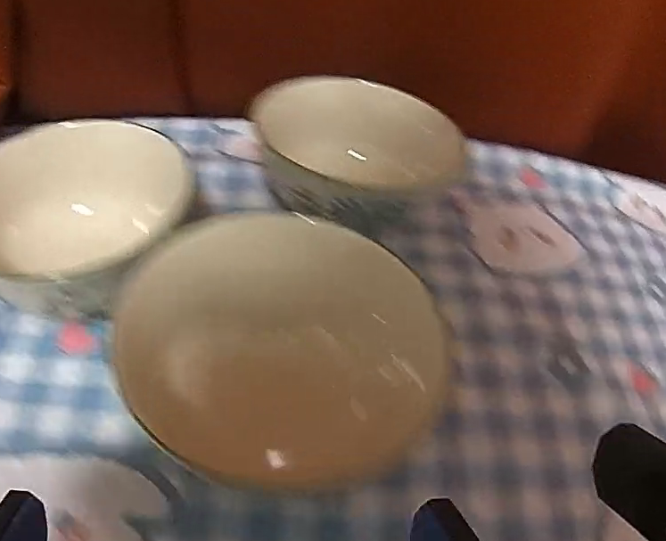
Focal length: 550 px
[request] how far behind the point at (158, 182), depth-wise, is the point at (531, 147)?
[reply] 19.1 cm
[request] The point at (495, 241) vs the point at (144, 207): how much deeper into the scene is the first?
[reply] 8.9 cm
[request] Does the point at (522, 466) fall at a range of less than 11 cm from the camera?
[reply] no
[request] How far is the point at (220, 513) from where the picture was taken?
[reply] 21.2 cm
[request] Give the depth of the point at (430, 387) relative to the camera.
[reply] 19.4 cm
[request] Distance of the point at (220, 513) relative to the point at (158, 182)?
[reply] 16.6 cm
